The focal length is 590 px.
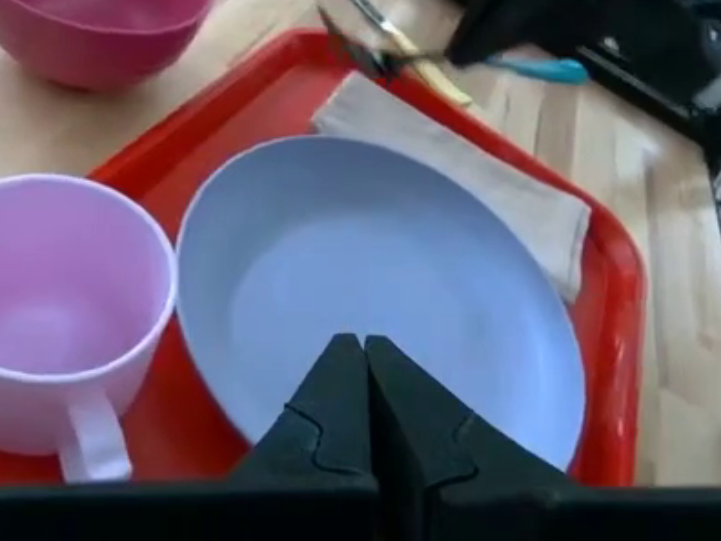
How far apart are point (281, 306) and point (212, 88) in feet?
0.549

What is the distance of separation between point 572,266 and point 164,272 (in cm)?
34.3

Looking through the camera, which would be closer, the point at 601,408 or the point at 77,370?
the point at 77,370

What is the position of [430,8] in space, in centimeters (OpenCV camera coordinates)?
(7.8, -29.6, 66.8)

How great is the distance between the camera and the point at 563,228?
0.489 metres

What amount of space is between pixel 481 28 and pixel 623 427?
25.8 centimetres

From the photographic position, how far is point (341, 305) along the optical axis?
0.356 meters

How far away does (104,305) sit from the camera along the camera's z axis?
264mm

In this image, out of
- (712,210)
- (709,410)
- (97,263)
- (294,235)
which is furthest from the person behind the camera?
(712,210)

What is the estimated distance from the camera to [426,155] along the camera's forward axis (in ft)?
1.588

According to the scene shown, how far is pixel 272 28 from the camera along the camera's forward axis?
1.671 ft

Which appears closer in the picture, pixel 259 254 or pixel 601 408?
pixel 259 254

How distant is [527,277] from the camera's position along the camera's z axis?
15.96 inches

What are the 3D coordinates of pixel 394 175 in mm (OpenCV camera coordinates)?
(23, -66, 412)

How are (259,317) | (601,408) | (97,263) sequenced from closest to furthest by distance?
1. (97,263)
2. (259,317)
3. (601,408)

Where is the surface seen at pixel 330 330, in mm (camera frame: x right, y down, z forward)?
(-18, 35, 342)

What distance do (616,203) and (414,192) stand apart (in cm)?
26.4

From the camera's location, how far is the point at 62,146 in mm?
343

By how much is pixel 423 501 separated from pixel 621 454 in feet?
1.146

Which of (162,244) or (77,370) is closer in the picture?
(162,244)

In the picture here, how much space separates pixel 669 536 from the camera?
37 mm

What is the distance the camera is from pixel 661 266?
21.65 inches

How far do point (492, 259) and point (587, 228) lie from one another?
0.512ft
